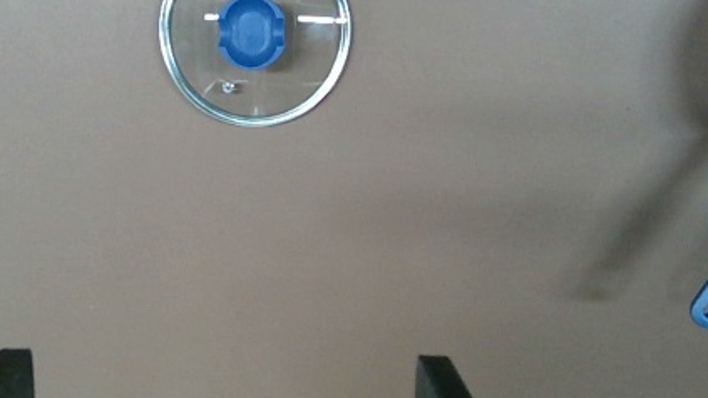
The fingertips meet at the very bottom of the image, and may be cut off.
Looking down the gripper's axis, the fingertips are behind the blue knob at [251, 19] by 15.1 inches.
In my own camera frame, to point at the blue knob at [251, 19] I have to go up.
